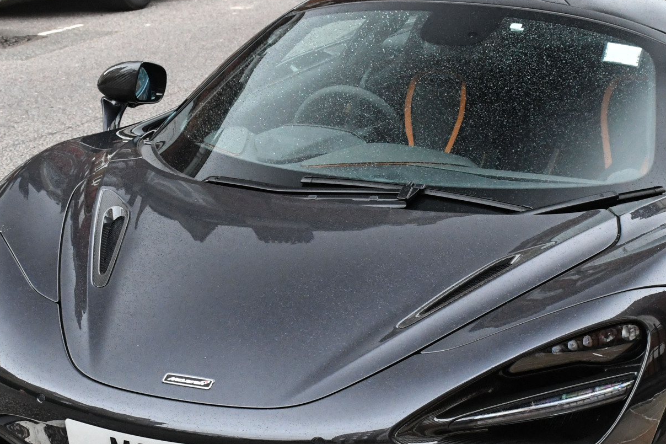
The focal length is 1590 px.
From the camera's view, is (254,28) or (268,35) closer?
(268,35)

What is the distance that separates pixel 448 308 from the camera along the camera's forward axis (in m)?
3.51

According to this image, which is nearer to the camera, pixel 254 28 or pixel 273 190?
pixel 273 190

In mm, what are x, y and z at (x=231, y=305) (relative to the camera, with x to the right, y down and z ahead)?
(-231, 191, 3619)

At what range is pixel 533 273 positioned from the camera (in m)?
3.61

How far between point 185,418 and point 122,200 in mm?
976

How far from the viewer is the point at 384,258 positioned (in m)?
3.73

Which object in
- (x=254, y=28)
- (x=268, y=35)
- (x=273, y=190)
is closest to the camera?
(x=273, y=190)

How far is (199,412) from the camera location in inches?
132

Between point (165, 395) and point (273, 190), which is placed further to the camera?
point (273, 190)

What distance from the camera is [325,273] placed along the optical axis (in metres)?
3.69

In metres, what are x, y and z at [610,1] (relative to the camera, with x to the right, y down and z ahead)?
(0.81, -0.64, 4.72)

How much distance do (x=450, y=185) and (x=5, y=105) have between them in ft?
18.9

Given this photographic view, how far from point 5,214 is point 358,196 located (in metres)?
0.93

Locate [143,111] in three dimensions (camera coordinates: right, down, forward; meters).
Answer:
(-1.05, -0.61, 8.85)

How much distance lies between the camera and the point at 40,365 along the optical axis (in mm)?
3555

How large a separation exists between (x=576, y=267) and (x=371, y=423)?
66 cm

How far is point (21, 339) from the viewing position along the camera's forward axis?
12.0 ft

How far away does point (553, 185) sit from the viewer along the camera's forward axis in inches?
161

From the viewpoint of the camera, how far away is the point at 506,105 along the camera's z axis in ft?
14.2

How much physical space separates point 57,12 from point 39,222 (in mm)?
9720

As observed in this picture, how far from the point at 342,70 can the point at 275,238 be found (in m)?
0.91

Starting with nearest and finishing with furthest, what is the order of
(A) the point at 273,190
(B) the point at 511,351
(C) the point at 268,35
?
(B) the point at 511,351 < (A) the point at 273,190 < (C) the point at 268,35
